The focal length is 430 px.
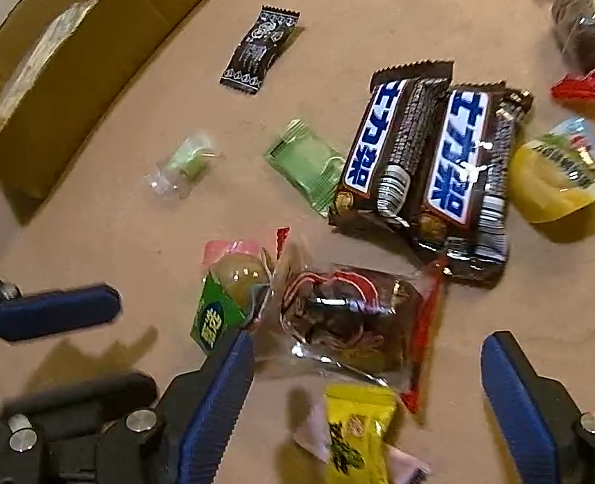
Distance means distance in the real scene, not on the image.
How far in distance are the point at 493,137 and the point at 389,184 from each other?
42 millimetres

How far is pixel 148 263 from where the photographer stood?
205mm

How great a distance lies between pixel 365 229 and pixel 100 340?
0.15 meters

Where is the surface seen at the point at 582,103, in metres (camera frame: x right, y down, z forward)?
(0.119, -0.059, 0.146)

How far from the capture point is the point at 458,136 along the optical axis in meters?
0.14

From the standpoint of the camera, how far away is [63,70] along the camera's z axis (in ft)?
0.71

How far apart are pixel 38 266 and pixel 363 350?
219mm

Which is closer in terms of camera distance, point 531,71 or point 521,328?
point 521,328

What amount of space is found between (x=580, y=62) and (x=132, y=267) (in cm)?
23.0

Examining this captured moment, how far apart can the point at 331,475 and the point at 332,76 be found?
0.17 m

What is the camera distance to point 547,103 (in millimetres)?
153

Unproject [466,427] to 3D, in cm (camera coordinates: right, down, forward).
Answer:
(5.7, 6.6, 13.3)

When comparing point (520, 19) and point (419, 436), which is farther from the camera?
point (520, 19)

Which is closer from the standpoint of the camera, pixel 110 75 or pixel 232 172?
pixel 232 172

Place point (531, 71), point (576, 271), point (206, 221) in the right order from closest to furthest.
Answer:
point (576, 271) < point (531, 71) < point (206, 221)

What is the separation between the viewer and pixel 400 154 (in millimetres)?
147

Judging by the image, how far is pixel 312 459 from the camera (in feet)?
0.49

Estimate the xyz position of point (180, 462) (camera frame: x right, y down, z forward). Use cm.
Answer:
(-2.3, 4.0, 7.0)

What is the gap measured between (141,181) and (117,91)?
8.3 centimetres

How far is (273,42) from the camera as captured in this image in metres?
0.21

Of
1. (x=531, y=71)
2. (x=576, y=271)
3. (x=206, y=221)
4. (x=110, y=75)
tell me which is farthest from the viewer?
(x=110, y=75)

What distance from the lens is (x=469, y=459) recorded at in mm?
129

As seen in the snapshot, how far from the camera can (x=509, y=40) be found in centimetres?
16.7
